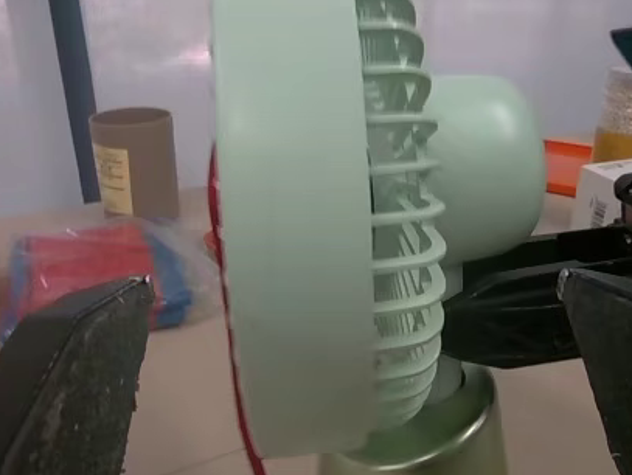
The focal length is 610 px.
In three-dimensional space, how far apart are the point at (275, 294) and the fan at (311, 191), in meters? 0.017
The point at (45, 351) is how far from the point at (30, 65), in meters? 0.776
Give me the range from the camera to the fan at (311, 191). In meters, please. 0.096
Compared to the point at (45, 351), how much farther from the lens is the point at (132, 56), in meters? 0.718
How far is the point at (30, 65) from me, looking through this camera, in meters? 0.744
